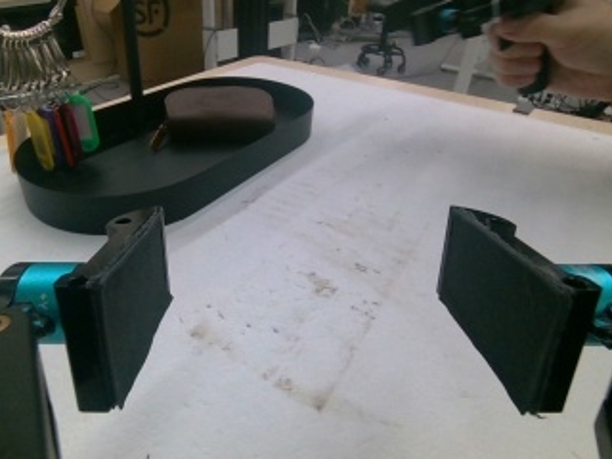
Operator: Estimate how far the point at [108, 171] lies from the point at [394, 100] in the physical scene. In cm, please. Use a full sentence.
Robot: A string stretched from the point at [394, 100] to the point at [108, 171] would measure 37.8 centimetres.
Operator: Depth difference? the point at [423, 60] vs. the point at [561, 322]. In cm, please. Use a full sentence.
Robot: Compared with the point at [561, 322], the point at [423, 60] is farther from the lens by 342.4 centimetres.
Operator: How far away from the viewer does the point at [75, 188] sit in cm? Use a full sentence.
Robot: The distance from the camera to the point at [75, 188] comes out to 30.1 centimetres.
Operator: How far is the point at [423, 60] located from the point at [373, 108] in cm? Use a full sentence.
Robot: The point at [373, 108] lies at a distance from the point at [423, 60] of about 334.5 centimetres.
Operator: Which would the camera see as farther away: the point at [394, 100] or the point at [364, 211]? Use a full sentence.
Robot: Comparing the point at [394, 100] with the point at [364, 211], the object at greater depth is the point at [394, 100].
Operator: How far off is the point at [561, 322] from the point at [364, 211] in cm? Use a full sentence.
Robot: The distance from the point at [364, 211] to the point at [561, 322] is 24.5 centimetres.
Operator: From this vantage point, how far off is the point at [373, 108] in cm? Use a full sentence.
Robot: Along the camera's viewing axis, the point at [373, 108] is 51.7 centimetres out.
